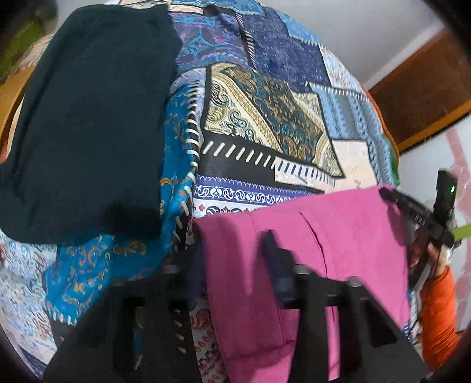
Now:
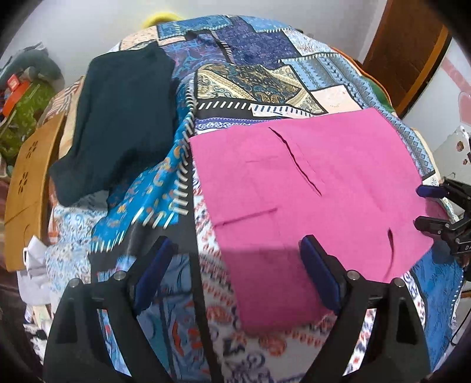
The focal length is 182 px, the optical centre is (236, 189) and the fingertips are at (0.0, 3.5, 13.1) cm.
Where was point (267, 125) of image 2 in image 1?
[298, 208]
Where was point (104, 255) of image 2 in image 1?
[67, 327]
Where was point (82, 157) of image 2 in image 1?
[23, 169]
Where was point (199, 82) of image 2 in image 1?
[213, 98]
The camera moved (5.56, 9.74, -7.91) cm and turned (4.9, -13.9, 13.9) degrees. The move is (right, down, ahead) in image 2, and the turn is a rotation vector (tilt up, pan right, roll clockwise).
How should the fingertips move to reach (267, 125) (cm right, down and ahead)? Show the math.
Same point in image 1: (298, 208)
Lens distortion: small
Without the rotation = (298, 208) rotated by (-4.9, 13.9, -13.9) degrees = (359, 204)
Disparity in x = 359 - 267 = 92 px
Pixels from centre = 359 - 236 = 123 px
Depth = (focal length * move right - pixels from centre * move ahead) / disparity = (182 * 5.56 - 123 * (-7.91)) / 92 = (1011.92 - (-972.93)) / 92 = 1984.85 / 92 = 21.6 cm
Right of the camera ~ 3.9 cm
Down from the camera ~ -8.1 cm
From the fingertips = (right, down, depth) - fingertips = (3.9, -8.1, 21.6) - (0.0, 3.5, 13.1) = (3.9, -11.6, 8.5) cm
Between the fingers? no
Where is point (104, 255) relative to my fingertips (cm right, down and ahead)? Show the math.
Same point in image 1: (67, 327)
Lens distortion: too large to triangulate
Estimated depth ~ 17.0 cm
Right of the camera ~ -16.4 cm
Down from the camera ~ 8.2 cm
From the fingertips = (right, down, depth) - fingertips = (-16.4, 8.2, 17.0) - (0.0, 3.5, 13.1) = (-16.4, 4.7, 3.9) cm
Between the fingers? no
